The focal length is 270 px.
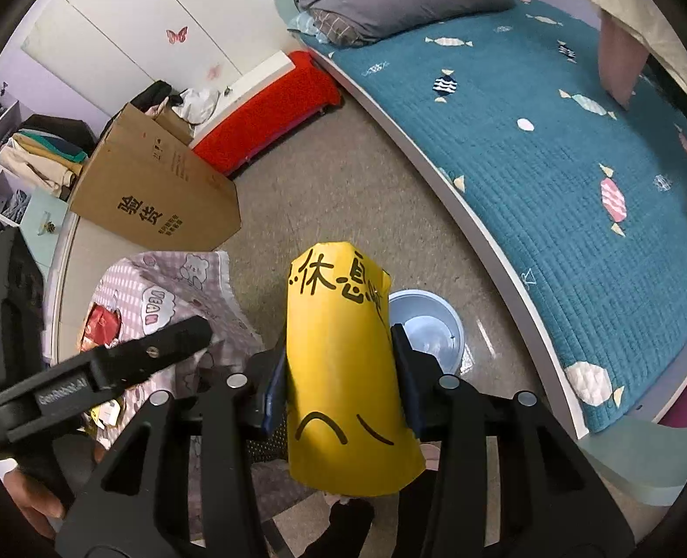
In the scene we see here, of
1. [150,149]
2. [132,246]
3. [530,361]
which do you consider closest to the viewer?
[530,361]

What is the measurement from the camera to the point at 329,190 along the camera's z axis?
1.13 meters

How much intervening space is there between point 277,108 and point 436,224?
0.96 meters

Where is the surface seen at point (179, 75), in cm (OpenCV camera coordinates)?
(-92.2, -111.2, 96.9)

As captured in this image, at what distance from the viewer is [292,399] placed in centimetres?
8.6

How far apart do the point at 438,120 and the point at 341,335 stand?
614 mm

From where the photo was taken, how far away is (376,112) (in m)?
0.71

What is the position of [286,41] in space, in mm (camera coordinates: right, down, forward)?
(-325, -1323, 1052)

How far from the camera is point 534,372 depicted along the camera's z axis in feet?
2.10

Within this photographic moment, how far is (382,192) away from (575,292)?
822 mm

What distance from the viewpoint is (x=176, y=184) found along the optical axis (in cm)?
93.3

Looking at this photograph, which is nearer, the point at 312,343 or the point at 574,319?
the point at 312,343

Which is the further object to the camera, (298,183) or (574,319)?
(298,183)

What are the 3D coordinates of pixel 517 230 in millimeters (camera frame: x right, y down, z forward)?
(302, -80, 393)

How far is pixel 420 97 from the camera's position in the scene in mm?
556

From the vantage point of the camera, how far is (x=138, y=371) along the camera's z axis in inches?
3.39

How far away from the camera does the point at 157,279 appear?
37.1 cm

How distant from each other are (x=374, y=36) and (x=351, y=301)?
41.27 inches

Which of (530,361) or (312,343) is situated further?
(530,361)

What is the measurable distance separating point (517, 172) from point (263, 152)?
4.554ft

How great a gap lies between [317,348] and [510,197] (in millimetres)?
480

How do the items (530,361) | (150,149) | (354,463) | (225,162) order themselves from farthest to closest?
1. (225,162)
2. (150,149)
3. (530,361)
4. (354,463)

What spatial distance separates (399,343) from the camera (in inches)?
4.04
